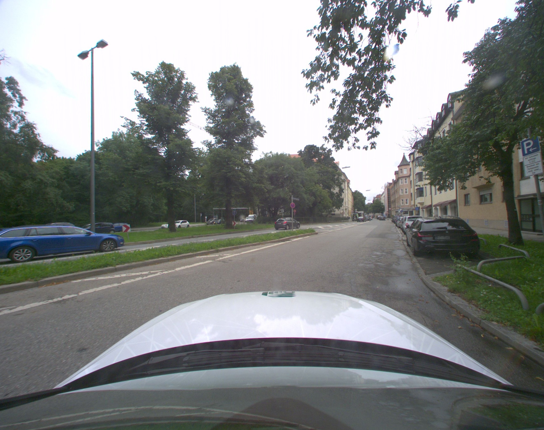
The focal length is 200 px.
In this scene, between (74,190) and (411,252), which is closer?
(411,252)

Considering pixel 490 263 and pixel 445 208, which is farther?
pixel 445 208

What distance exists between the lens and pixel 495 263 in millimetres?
4749

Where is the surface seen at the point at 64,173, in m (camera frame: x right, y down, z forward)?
(-37.85, -7.18, 36.48)

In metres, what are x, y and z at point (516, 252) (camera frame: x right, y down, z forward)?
(6.90, 1.11, 5.85)

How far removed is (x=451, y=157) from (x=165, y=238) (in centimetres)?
1818

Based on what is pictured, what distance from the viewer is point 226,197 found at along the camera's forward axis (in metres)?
25.9

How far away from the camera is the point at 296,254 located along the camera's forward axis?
26.6 ft

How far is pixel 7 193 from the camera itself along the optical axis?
85.7ft

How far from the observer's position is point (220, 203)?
2438 cm

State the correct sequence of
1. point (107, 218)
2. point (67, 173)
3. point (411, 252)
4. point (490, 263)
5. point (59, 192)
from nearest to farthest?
point (490, 263)
point (411, 252)
point (59, 192)
point (67, 173)
point (107, 218)

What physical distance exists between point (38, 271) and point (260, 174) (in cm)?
2093

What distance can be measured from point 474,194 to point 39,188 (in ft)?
174

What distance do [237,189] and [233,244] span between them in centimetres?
1417

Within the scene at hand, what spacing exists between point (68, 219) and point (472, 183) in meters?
56.3

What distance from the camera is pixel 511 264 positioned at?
15.6 feet

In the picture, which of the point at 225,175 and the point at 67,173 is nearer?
the point at 225,175

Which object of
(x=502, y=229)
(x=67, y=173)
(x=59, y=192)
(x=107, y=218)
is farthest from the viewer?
(x=107, y=218)

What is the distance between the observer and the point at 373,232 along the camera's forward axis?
18.9 meters

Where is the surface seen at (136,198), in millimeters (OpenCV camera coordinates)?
(-28943, -3039, 42269)

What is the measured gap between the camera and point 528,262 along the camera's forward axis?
495 centimetres

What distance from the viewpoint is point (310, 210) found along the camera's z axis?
1983 inches

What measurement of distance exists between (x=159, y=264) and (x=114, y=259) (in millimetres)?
1289
